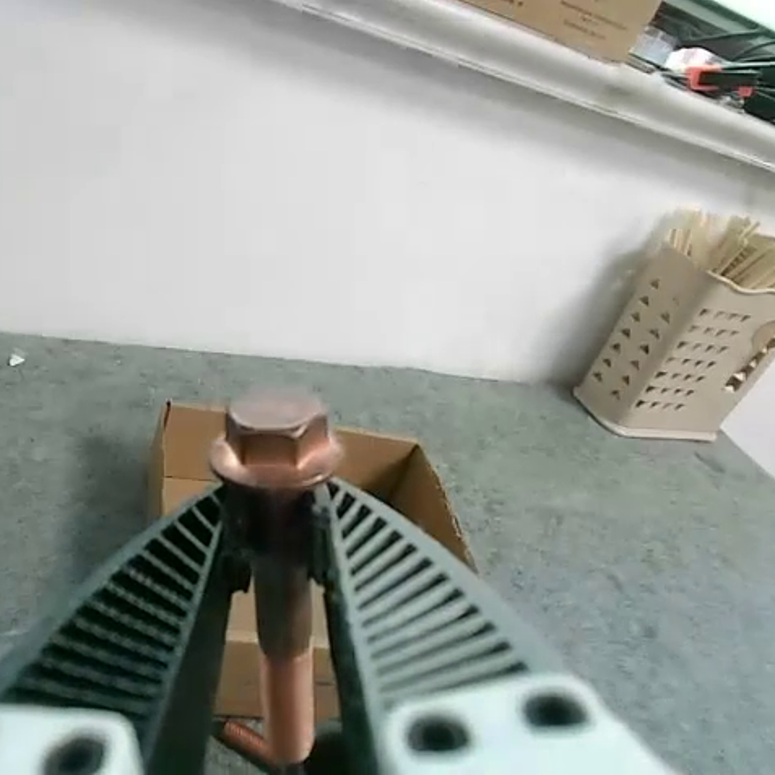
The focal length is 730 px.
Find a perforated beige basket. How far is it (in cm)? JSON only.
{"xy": [710, 340], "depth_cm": 59.8}
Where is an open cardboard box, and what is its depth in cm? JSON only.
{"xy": [387, 470], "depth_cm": 44.1}
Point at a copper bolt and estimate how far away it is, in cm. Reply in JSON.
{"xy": [273, 556], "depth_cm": 11.4}
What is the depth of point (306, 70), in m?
0.452
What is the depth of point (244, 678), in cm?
29.0
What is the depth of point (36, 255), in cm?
46.6
